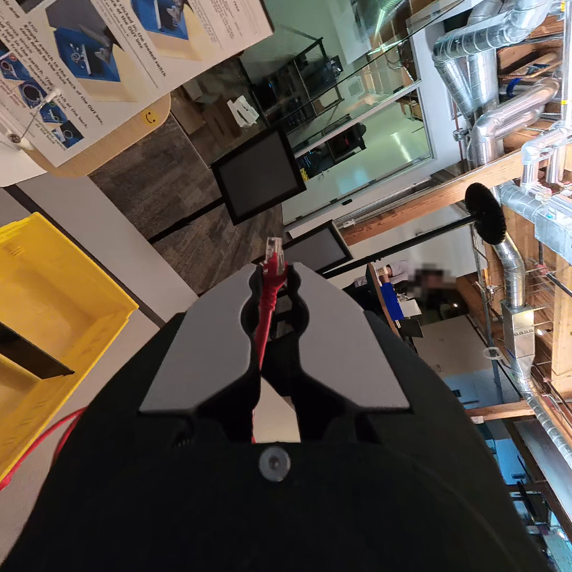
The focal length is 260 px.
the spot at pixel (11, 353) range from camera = 36.2 centimeters.
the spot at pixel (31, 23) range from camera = 32.1 centimeters.
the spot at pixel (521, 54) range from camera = 287.5 centimeters.
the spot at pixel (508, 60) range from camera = 295.0 centimeters.
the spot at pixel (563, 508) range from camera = 410.1 centimeters.
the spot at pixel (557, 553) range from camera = 428.1 centimeters.
